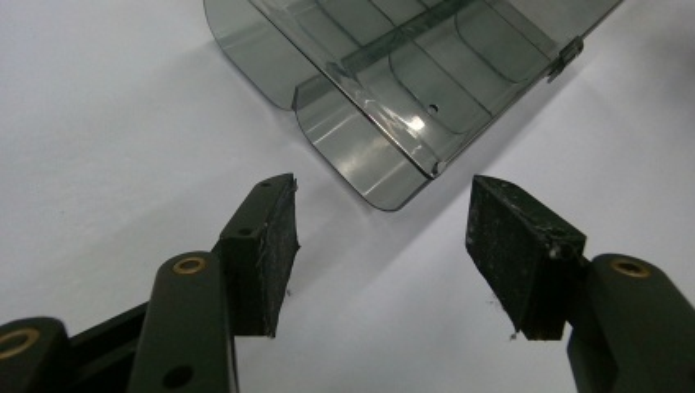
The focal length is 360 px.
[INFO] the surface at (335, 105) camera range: 16.3 cm.
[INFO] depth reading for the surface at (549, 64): 14.6 cm.
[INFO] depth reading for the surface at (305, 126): 15.4 cm.
